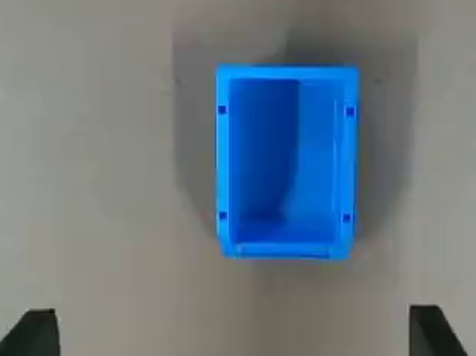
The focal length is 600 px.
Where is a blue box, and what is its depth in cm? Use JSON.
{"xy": [286, 118], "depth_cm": 55.3}
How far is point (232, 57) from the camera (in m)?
0.552
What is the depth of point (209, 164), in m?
0.566
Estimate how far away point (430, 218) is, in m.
0.562
